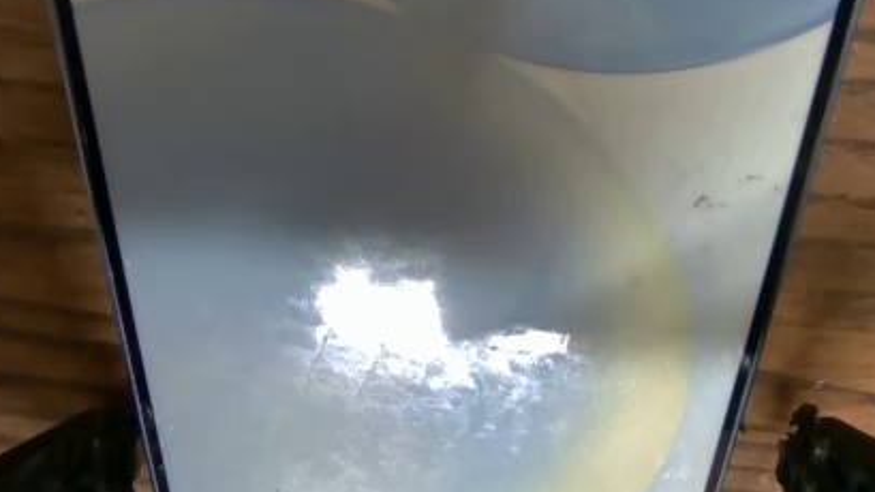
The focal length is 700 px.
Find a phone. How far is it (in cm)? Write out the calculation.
Pixel: (446, 200)
Edges: (95, 198), (801, 198)
Size in the image = 801 - 95 = 706 px
Actual size ≈ 7.6 cm
Distance from the camera = focal length × actual size / size in the image = 700 × 7.6 / 706 = 7.5 cm
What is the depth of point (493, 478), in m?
0.09
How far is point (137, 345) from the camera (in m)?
0.08
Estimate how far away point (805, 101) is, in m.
0.07
